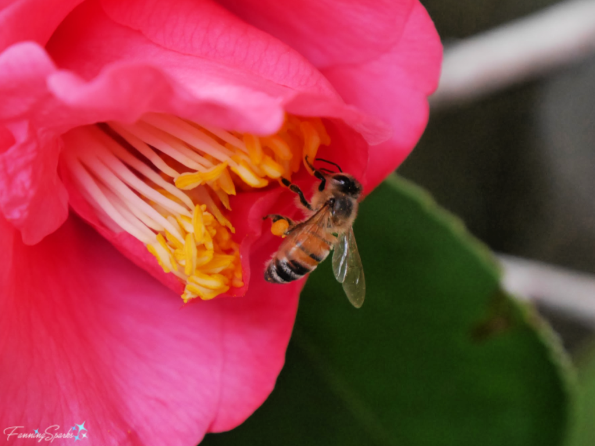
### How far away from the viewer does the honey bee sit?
Approx. 0.089m.

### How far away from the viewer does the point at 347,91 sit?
Approx. 0.077m.

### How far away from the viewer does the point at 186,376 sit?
Approx. 0.079m.

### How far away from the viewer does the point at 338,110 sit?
Approx. 0.065m.

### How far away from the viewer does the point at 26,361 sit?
Approx. 0.071m.

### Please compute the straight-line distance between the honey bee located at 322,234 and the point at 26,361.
Approx. 0.031m.

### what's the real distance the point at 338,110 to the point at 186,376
Approx. 0.028m.

